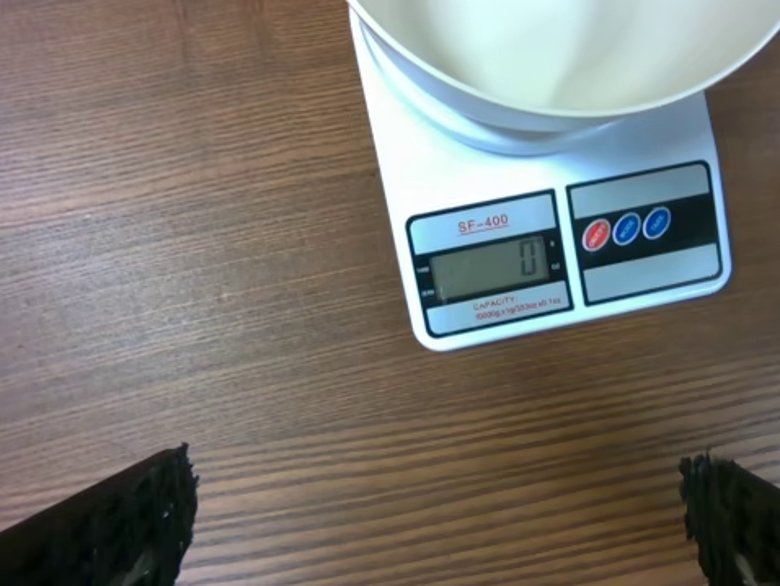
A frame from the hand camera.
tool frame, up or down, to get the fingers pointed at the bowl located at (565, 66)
up
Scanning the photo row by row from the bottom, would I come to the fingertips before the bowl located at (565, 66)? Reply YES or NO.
YES
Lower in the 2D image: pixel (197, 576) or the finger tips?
pixel (197, 576)
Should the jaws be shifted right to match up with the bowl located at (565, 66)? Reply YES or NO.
YES
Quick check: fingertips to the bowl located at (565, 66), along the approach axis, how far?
6.6 in
